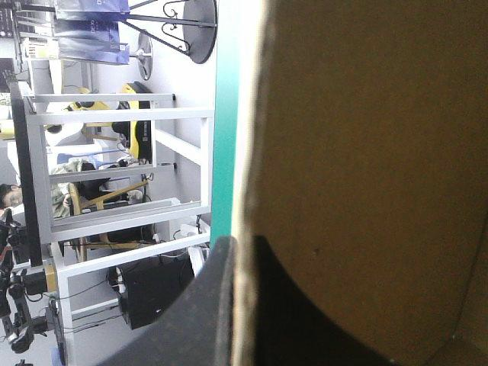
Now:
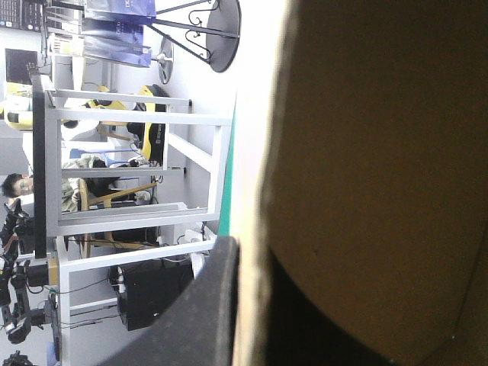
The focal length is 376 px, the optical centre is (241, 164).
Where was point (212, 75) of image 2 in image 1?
[193, 67]
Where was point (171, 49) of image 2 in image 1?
[150, 44]
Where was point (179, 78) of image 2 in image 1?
[160, 73]
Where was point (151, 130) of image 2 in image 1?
[137, 127]
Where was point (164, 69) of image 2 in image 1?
[144, 65]
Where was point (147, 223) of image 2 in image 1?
[141, 222]
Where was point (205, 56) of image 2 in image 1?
[184, 48]
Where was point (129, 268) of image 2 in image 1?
[127, 267]
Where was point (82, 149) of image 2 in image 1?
[69, 154]
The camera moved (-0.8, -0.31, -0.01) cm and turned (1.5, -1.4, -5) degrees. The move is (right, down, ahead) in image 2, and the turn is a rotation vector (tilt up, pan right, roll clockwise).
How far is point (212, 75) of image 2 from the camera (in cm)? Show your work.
Same point in image 1: (193, 67)
Lens distortion: small
With the camera's turn undone = (193, 67) rotated by (-1.5, 1.4, 5) degrees = (211, 74)
Disparity in x = 211 − 212 = -1 px, too small to triangulate
Depth ≈ 349.1 cm
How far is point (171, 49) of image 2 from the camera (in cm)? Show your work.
Same point in image 1: (150, 44)
Lens distortion: small
With the camera's turn undone = (150, 44) rotated by (-1.5, 1.4, 5) degrees = (171, 48)
Disparity in y = 48 − 49 = -1 px, too small to triangulate
Depth ≈ 448.9 cm
